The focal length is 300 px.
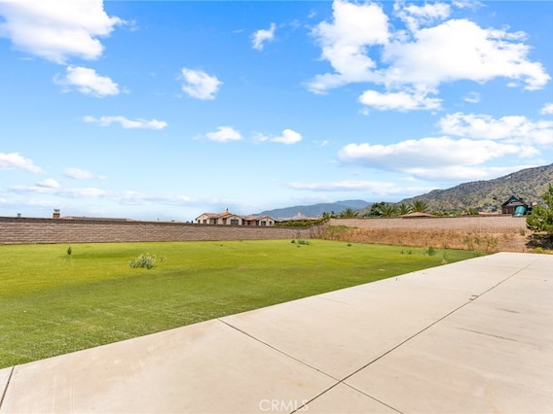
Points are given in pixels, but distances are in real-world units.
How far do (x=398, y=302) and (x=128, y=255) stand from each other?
1315 cm

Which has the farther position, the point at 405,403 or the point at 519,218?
the point at 519,218

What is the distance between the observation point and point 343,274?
10.1m

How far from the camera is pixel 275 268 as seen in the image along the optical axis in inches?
433

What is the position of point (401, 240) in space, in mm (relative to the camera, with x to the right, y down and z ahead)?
(14282, 3898, 34181)

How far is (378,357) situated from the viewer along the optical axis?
3.49 metres

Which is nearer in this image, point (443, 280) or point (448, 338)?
point (448, 338)

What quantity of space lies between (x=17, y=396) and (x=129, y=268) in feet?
26.4

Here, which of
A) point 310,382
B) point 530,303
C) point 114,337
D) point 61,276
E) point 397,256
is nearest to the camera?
point 310,382

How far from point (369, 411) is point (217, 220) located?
57.6 m

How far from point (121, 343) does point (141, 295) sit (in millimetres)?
2776

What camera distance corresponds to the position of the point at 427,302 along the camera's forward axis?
6.26 m

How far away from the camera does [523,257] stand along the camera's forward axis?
1970 centimetres

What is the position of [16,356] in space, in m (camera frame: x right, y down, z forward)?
(-2.94, 1.69, 3.29)

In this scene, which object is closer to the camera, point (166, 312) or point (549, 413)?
point (549, 413)

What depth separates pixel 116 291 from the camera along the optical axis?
6.67 metres

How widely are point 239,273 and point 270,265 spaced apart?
7.93 ft

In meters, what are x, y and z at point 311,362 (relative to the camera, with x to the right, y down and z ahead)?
(0.38, 1.74, 3.31)

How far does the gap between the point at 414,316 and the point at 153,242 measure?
76.3ft

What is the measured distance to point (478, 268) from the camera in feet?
41.2

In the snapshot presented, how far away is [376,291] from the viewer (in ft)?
23.7

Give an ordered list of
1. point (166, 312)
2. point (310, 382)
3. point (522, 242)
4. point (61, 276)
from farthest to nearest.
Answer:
point (522, 242) > point (61, 276) > point (166, 312) > point (310, 382)

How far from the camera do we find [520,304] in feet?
21.0
